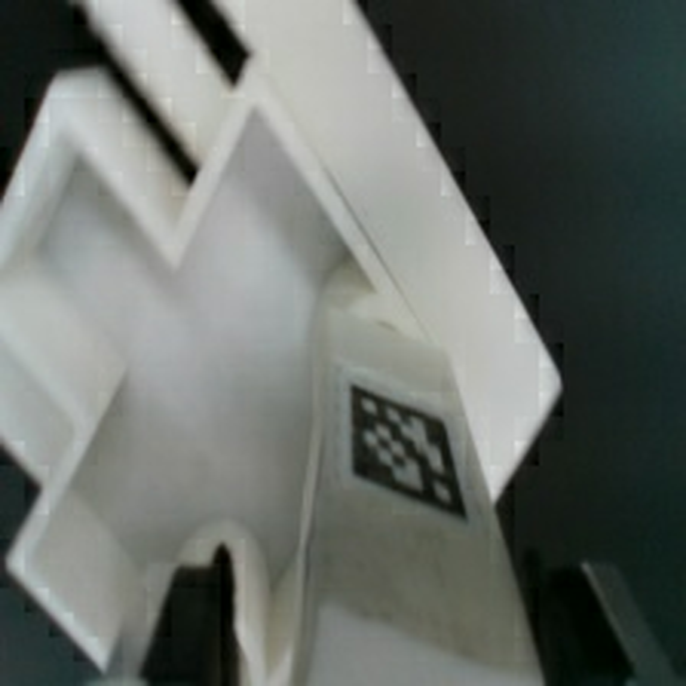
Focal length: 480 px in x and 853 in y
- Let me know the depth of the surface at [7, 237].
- 11.9 centimetres.
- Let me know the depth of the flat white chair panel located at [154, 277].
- 14.7 centimetres.
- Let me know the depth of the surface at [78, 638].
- 13.8 centimetres.
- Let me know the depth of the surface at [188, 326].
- 15.1 centimetres.
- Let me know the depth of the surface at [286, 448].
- 16.2 centimetres.
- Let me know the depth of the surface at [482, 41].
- 14.6 centimetres.
